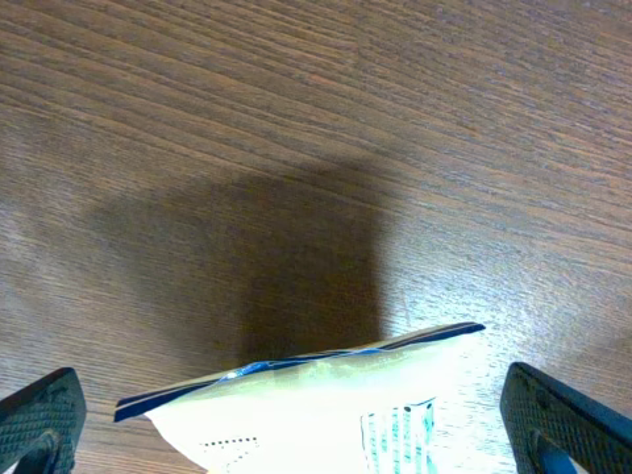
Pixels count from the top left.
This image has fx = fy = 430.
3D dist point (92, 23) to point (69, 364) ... 16.1 cm
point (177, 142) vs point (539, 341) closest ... point (177, 142)
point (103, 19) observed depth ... 15.6 cm
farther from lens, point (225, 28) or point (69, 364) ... point (69, 364)
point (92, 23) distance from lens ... 15.6 cm
